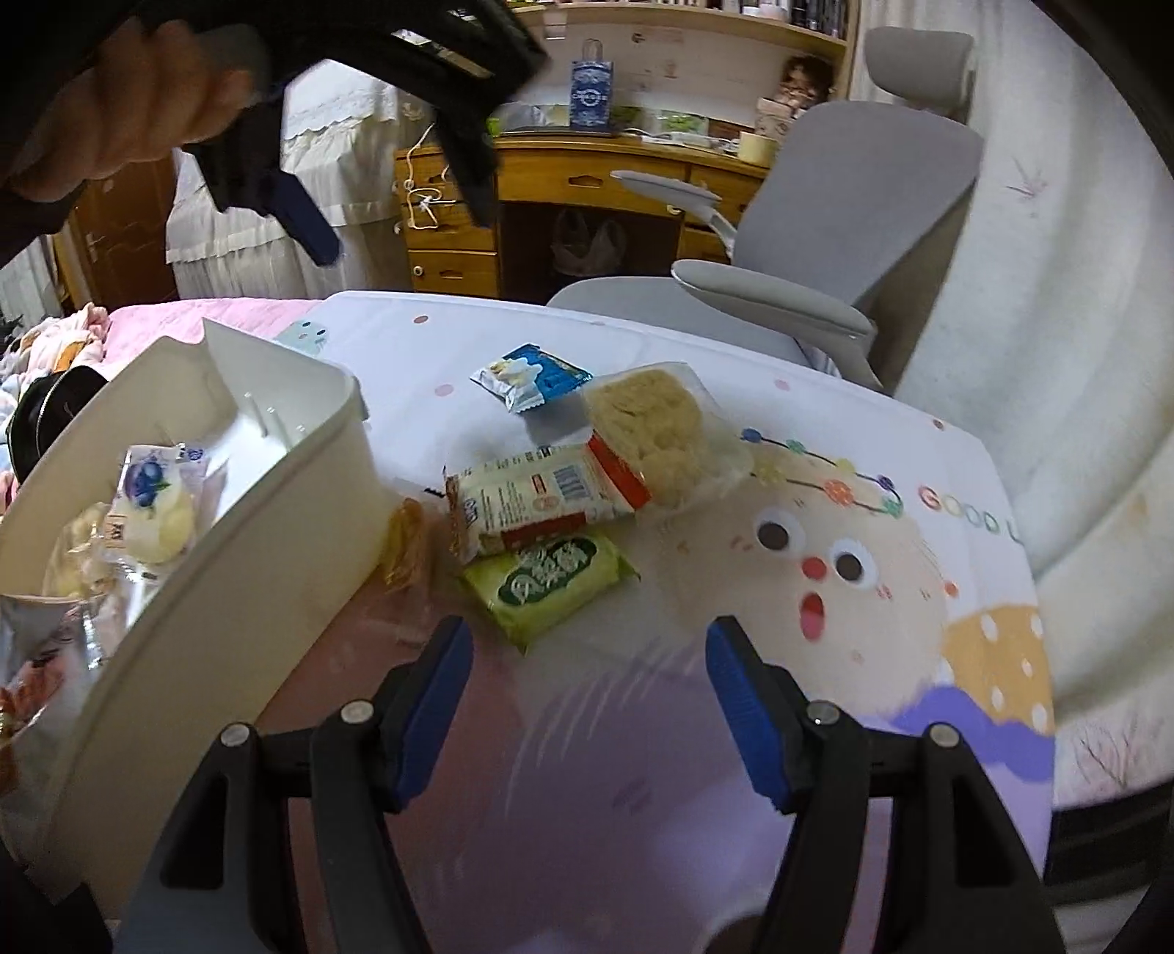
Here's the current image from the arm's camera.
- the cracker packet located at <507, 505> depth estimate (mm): 185
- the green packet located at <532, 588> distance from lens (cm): 17
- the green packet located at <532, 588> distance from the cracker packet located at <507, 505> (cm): 4
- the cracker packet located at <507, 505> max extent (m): 0.08
